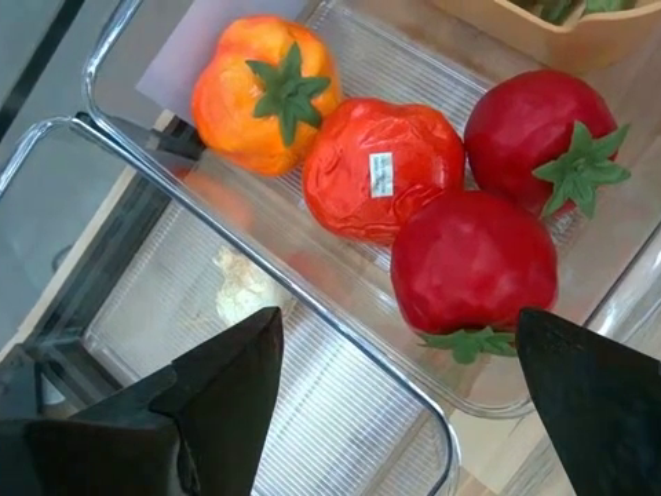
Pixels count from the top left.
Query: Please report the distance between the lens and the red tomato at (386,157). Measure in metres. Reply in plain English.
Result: Looking through the camera, the red tomato at (386,157) is about 0.202 m away.
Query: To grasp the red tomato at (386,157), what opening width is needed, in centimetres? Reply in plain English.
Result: The red tomato at (386,157) is roughly 7.7 cm across.
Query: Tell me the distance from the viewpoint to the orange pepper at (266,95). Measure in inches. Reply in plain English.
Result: Looking through the camera, the orange pepper at (266,95) is about 8.5 in away.
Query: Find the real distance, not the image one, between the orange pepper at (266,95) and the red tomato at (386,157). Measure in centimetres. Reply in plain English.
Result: As the crow flies, the orange pepper at (266,95) to the red tomato at (386,157) is 6.7 cm.
